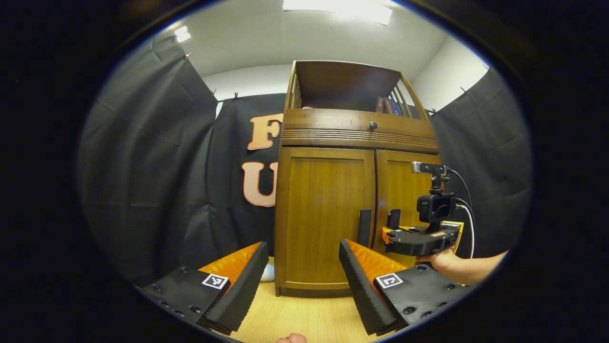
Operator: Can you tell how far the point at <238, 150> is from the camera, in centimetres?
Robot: That's 102.0 centimetres.
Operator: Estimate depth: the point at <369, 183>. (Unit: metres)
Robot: That's 0.415 metres.
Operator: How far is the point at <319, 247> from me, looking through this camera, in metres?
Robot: It's about 0.393 metres away.
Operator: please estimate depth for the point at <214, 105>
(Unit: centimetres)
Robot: It's roughly 102.0 centimetres from the lens.
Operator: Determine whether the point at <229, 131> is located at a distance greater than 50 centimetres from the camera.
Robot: yes
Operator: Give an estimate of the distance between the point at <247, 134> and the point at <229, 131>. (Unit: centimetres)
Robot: 18.7 centimetres
